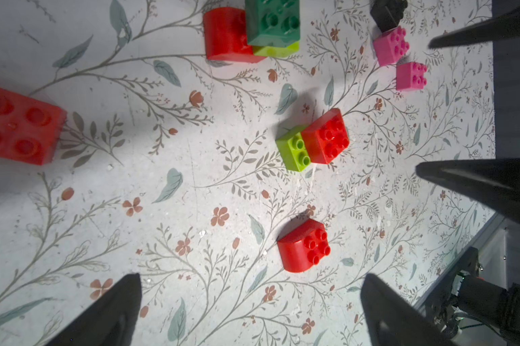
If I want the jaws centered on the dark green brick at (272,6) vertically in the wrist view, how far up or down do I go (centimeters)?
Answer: 10.2 cm up
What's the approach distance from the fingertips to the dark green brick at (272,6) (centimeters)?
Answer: 10.6 cm
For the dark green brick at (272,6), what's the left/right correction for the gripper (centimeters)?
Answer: 1.6 cm to the right
